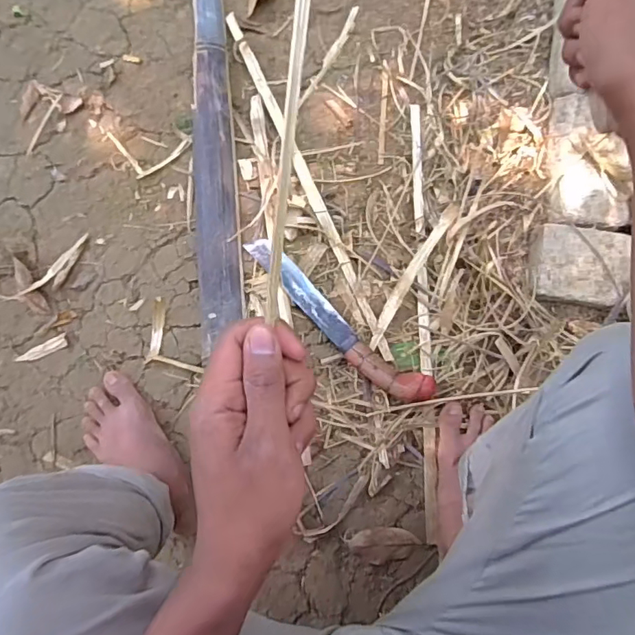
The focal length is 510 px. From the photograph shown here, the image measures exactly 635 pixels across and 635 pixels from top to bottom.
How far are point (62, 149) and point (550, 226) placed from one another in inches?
30.82

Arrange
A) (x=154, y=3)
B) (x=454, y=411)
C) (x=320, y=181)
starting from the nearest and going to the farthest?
(x=454, y=411), (x=320, y=181), (x=154, y=3)

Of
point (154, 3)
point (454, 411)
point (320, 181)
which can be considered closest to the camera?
point (454, 411)

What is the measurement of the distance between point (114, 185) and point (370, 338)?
1.585ft

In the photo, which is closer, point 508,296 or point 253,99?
point 508,296

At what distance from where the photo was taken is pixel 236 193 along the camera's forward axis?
80.4 centimetres

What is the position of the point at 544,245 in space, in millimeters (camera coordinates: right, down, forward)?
(325, -103, 716)

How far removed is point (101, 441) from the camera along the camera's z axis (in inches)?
28.85

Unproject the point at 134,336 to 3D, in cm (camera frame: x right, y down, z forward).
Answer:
(-27.4, 2.9, 77.4)

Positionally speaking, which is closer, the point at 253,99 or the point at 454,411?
the point at 454,411

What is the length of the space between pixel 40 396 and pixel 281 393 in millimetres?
647

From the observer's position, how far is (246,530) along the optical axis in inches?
9.50

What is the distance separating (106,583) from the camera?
324 mm

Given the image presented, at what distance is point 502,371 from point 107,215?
0.656 m

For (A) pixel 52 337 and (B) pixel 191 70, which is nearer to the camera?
(A) pixel 52 337

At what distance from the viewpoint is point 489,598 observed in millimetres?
429

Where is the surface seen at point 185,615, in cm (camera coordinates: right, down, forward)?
(-6.4, 14.5, 24.9)

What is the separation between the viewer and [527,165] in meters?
0.786

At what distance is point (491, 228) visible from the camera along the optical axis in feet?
2.307

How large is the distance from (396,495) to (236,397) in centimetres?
52.1

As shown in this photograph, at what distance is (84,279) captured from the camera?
80.5 centimetres

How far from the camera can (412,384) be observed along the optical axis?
704 millimetres

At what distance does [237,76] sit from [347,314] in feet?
1.490
